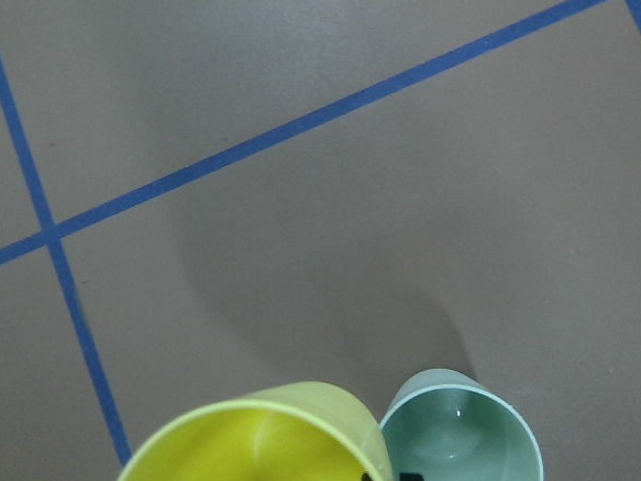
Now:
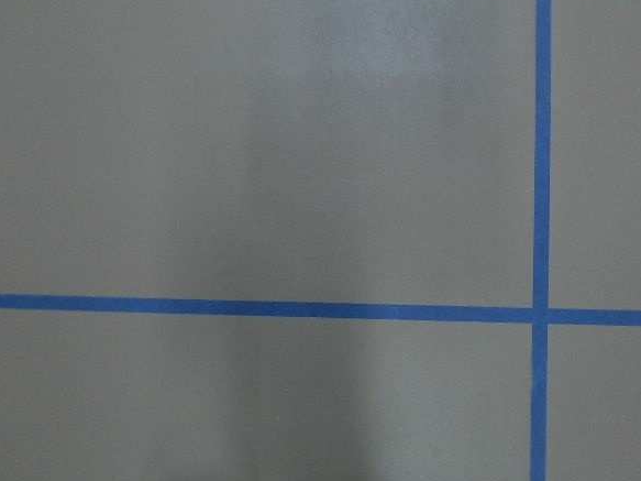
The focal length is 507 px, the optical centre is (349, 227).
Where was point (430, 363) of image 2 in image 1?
[541, 76]
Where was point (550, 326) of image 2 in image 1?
out of view
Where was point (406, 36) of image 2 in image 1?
out of view
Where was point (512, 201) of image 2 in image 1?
out of view
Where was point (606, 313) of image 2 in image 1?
out of view
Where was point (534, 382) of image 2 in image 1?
out of view
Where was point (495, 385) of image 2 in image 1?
[614, 67]
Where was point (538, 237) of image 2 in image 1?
out of view
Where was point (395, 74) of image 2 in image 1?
out of view
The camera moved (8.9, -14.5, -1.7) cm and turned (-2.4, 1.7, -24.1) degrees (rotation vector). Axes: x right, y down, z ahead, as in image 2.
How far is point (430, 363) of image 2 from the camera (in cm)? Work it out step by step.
Same point in image 1: (541, 76)
Lens distortion: small
Corrected for the turn = (541, 76) rotated by (2.4, -1.7, 24.1) degrees = (575, 144)
Shift in y = 144 - 363 = -219 px
Pixels from centre = 144 - 227 = -83 px
Depth = (focal length * move down - pixels from centre * move ahead) / shift = (507 * (-14.5) - (-83) * (-1.7)) / (-219) = (-7351.5 - 141.1) / (-219) = -7492.6 / (-219) = 34.2 cm
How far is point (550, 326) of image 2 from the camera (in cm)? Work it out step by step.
Same point in image 1: out of view, so can't triangulate
Depth by eye ≈ 33.8 cm
